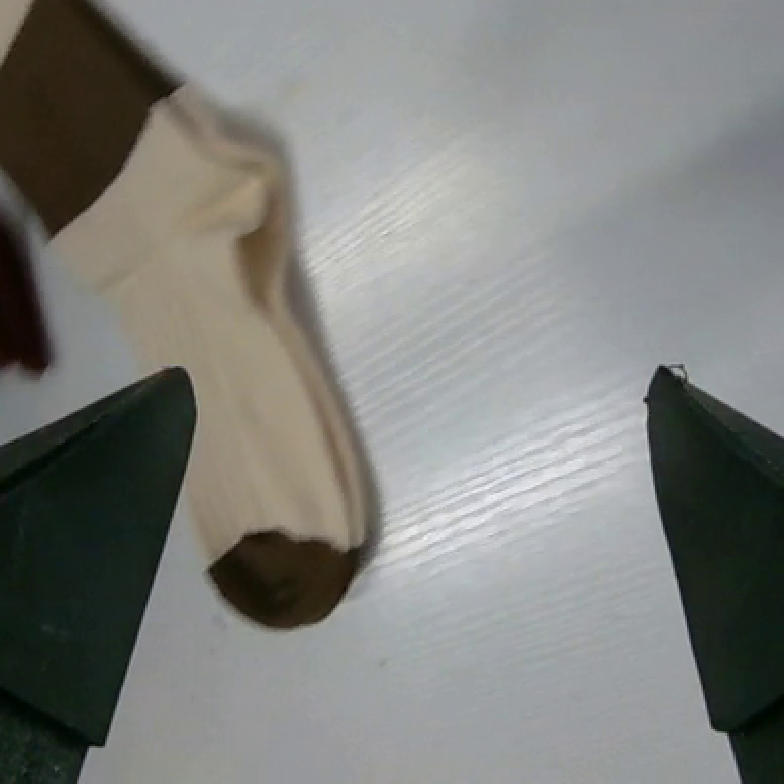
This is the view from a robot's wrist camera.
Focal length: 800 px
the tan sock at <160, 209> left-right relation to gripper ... Left
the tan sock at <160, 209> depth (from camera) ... 0.302m
